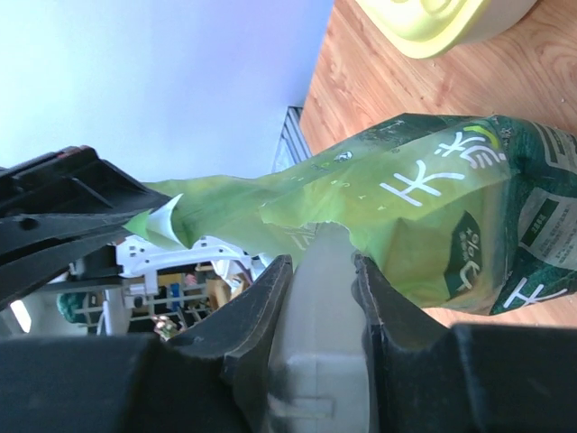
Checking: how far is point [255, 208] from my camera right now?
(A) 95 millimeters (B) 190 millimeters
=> B
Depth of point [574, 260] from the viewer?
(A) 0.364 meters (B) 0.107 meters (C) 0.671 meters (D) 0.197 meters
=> D
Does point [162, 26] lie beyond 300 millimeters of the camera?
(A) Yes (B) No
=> A
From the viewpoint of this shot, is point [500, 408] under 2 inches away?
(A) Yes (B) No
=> A
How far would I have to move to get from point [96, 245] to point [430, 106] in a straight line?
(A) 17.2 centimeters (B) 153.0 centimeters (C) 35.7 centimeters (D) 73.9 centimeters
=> C
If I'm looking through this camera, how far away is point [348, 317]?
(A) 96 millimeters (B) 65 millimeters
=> A
